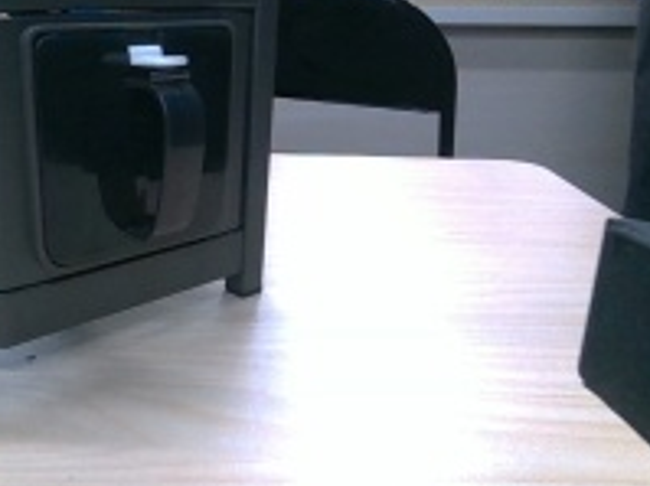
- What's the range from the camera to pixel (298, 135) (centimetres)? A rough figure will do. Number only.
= 145
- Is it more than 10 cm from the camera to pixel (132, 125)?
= yes
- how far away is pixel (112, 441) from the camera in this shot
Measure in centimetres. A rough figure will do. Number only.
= 20
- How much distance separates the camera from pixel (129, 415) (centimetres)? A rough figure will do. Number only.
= 21
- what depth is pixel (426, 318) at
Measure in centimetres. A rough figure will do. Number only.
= 31
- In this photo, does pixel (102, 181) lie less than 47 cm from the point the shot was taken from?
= yes
